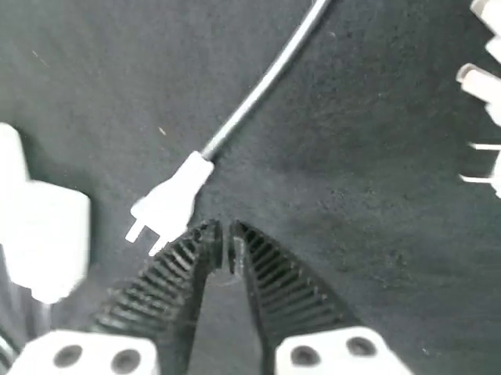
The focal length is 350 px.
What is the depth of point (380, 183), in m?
0.15
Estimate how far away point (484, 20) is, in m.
0.12
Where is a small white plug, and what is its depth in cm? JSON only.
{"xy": [164, 211], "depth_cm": 16.3}
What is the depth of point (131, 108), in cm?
15.5
